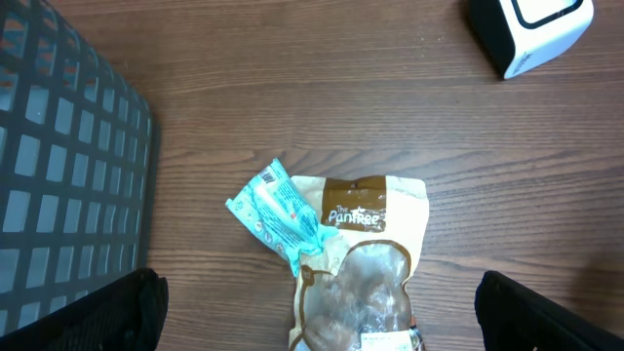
The snack packet located at (352, 300) lies ahead of the gripper tips, along the gripper axis, by 15.8 centimeters.
The straight-line distance between the gripper tips and the teal packet located at (269, 208) is 24.3 centimeters.
Aiming the end effector at the snack packet located at (352, 300) requires, in the camera image, a move down.
Laterally, the snack packet located at (352, 300) lies away from the gripper tips by 4.0 centimeters to the right.
